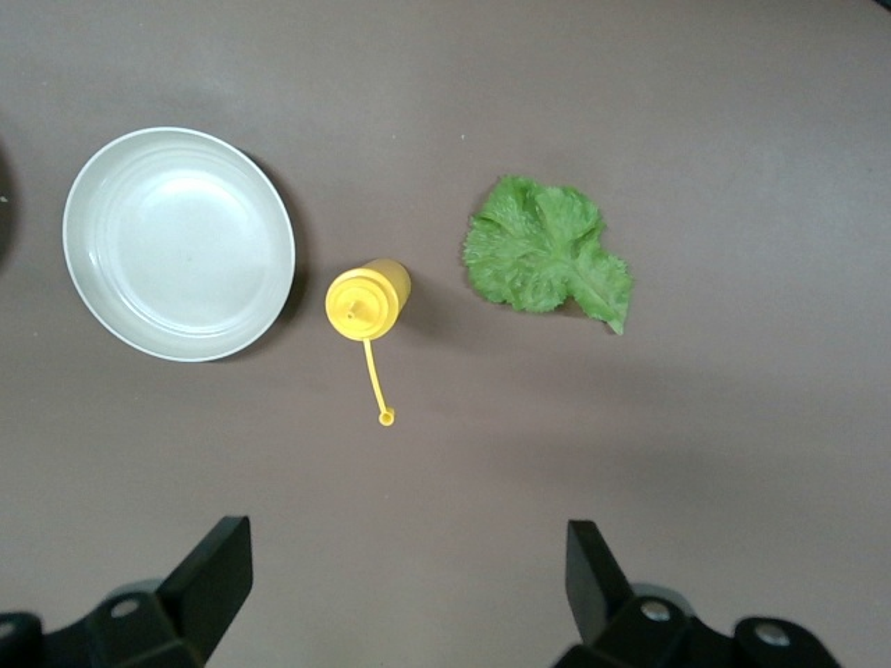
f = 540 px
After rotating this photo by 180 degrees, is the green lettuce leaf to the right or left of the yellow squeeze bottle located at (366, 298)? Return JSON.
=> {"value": "left"}
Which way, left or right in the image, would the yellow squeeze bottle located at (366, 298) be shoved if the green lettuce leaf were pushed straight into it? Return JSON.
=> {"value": "left"}
